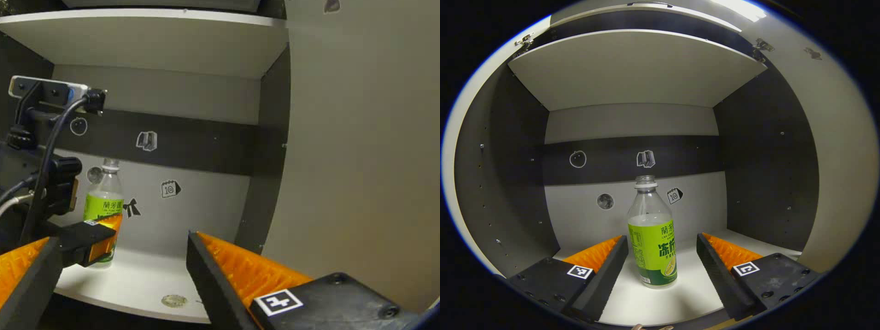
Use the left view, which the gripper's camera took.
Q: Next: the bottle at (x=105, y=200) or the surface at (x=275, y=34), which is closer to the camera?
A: The surface at (x=275, y=34)
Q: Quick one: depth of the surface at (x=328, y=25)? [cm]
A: 20.0 centimeters
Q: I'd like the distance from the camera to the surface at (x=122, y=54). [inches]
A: 17.2 inches
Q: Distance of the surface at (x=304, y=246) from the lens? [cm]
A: 21.9 centimeters
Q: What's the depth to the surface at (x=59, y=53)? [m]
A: 0.426 meters
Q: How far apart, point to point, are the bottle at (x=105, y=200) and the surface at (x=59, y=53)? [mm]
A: 347 millimeters
